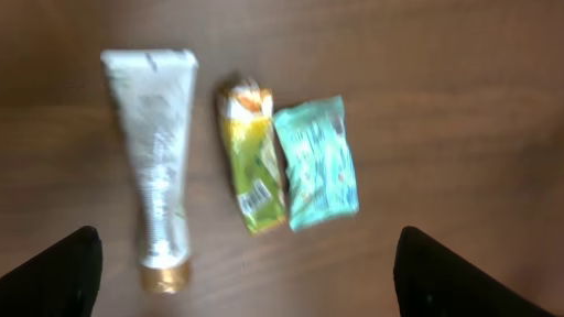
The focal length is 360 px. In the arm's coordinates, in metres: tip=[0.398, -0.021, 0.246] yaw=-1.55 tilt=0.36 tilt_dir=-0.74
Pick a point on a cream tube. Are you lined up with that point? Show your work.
Cream tube: at (151, 75)
Spot straight below the gripper: (176, 108)
Error right in the picture ~ -0.019 m
Error up in the picture ~ 0.028 m
Picture right, in the arm's axes = (cos(yaw), sin(yaw)) = (cos(-1.55), sin(-1.55)) = (0.021, -1.000)
Picture up, in the arm's axes = (-sin(yaw), cos(yaw)) = (1.000, 0.021)
Move = error right * picture right + error up * picture up = -0.019 * (0.021, -1.000) + 0.028 * (1.000, 0.021) = (0.028, 0.020) m
Goal = tip + move = (0.398, -0.021) + (0.028, 0.020) = (0.426, -0.001) m
Length of the move = sqrt(0.028**2 + 0.020**2) = 0.034 m
Lined up (within 0.02 m)? 0.034 >= 0.02, so no
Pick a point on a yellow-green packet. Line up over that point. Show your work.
Yellow-green packet: at (245, 106)
Spot straight below the gripper: (176, 108)
Error right in the picture ~ 0.053 m
Error up in the picture ~ 0.006 m
Picture right, in the arm's axes = (cos(yaw), sin(yaw)) = (cos(-1.55), sin(-1.55)) = (0.021, -1.000)
Picture up, in the arm's axes = (-sin(yaw), cos(yaw)) = (1.000, 0.021)
Move = error right * picture right + error up * picture up = 0.053 * (0.021, -1.000) + 0.006 * (1.000, 0.021) = (0.007, -0.053) m
Goal = tip + move = (0.398, -0.021) + (0.007, -0.053) = (0.405, -0.074) m
Length of the move = sqrt(0.007**2 + (-0.053)**2) = 0.053 m
Lined up already (within 0.02 m)? 0.053 >= 0.02, so no
